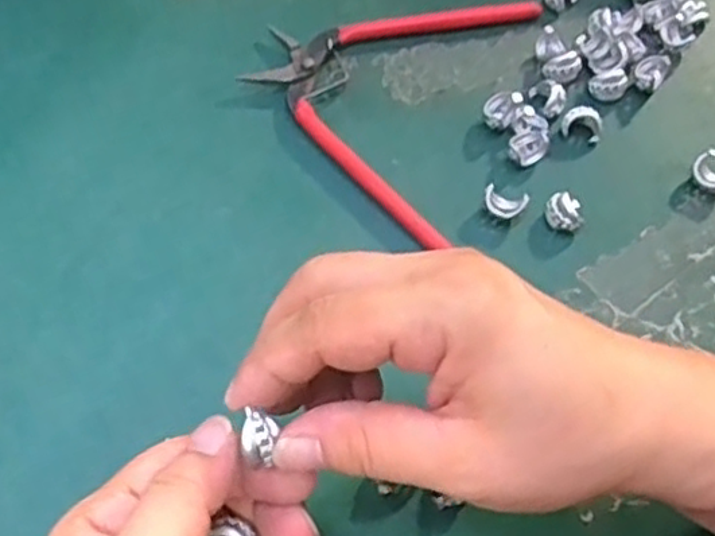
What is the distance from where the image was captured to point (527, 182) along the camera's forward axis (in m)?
0.365

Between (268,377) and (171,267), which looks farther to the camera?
(171,267)

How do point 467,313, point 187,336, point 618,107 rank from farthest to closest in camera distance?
point 618,107 → point 187,336 → point 467,313

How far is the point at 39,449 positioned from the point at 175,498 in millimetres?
113

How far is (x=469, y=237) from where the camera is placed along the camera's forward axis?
35.5 cm

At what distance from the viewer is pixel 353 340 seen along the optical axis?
0.709 feet

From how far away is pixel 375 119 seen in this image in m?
0.385

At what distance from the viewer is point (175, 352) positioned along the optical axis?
0.327m

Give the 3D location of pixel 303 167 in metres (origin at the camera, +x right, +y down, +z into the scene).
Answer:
(-0.024, -0.044, 0.370)

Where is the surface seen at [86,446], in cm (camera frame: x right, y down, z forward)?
(-10.0, 6.6, 30.7)

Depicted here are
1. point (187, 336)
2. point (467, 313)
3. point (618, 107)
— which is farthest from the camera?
point (618, 107)

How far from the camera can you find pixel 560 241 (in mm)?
354

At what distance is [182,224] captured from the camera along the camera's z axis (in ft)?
1.165

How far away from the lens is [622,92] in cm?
38.9

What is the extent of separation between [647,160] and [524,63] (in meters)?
0.075

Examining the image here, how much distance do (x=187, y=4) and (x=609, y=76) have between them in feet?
0.682

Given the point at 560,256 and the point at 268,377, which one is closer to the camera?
the point at 268,377

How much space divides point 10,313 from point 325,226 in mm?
132

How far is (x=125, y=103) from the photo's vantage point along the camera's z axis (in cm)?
38.4

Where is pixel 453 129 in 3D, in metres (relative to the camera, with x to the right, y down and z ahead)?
(0.044, -0.063, 0.383)

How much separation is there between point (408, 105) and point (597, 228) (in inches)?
4.07

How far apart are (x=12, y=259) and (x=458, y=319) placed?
0.704ft

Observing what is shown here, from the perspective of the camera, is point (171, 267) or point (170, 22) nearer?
point (171, 267)
